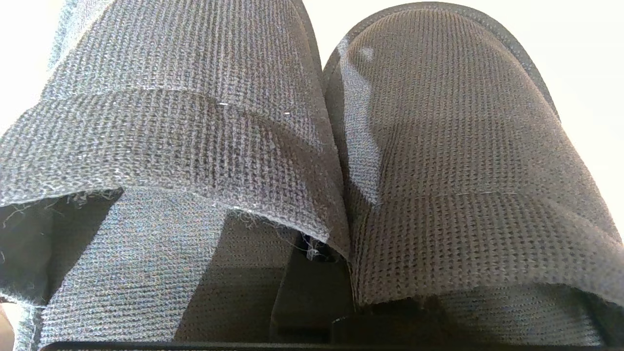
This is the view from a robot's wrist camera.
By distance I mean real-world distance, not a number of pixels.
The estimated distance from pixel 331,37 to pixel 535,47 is 0.243 meters.
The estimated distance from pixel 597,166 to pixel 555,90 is 0.129 meters.
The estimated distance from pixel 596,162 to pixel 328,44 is 0.389 meters.
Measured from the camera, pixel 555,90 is 0.386 meters away.
